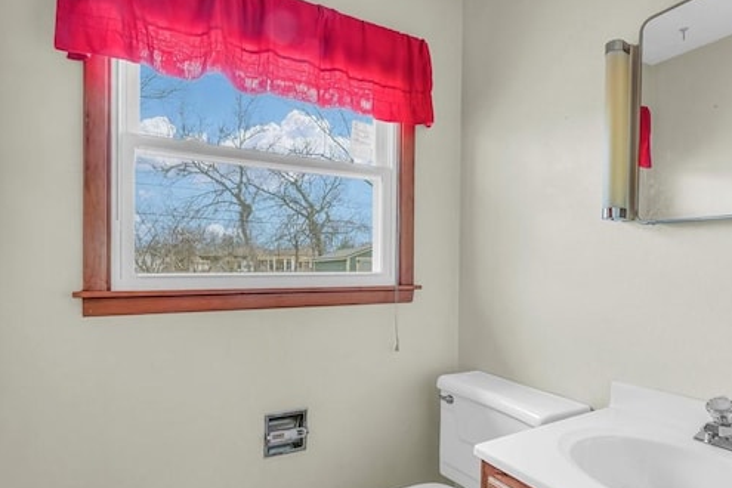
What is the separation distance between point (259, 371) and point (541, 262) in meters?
1.06

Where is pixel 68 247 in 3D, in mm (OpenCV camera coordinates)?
(-855, 12, 1366)

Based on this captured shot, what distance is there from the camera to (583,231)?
4.89 feet

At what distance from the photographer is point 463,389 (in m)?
1.69

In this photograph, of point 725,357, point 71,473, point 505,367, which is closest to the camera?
point 725,357

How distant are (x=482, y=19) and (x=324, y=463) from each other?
6.15 ft

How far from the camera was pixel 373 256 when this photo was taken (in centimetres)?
192

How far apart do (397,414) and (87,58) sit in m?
1.63

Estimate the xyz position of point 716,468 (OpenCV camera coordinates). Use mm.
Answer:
(776, 497, 1011)

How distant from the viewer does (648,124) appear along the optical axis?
1.30 meters

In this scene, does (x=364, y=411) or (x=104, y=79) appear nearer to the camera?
(x=104, y=79)

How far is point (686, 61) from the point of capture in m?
1.22

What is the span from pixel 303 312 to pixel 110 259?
0.65 metres

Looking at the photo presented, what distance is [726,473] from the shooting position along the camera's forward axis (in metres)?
0.99

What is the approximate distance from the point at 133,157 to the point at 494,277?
1.35m

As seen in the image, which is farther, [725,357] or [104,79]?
[104,79]

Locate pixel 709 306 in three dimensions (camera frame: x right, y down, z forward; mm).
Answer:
(871, 160, 1167)

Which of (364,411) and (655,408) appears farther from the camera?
(364,411)

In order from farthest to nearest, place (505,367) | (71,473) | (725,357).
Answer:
1. (505,367)
2. (71,473)
3. (725,357)

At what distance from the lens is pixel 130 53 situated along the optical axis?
1364mm

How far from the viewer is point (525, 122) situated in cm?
172

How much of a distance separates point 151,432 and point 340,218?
979 millimetres

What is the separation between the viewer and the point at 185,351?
4.97 ft
